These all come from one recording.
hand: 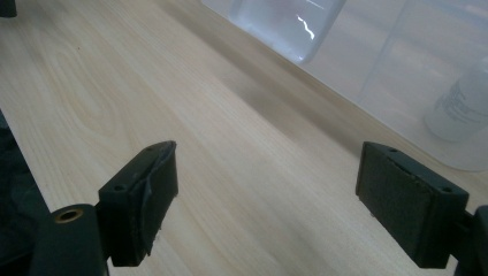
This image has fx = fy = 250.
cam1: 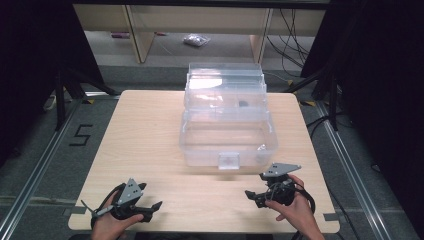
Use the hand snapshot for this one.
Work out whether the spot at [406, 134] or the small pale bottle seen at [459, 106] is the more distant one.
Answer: spot at [406, 134]
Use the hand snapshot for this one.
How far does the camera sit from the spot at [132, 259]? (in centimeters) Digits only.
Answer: 6.8
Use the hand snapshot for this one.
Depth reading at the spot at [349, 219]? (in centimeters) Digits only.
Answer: 15.3
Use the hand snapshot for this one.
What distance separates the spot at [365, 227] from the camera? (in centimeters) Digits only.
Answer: 15.0
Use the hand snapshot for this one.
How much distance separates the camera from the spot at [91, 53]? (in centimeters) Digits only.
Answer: 24.3
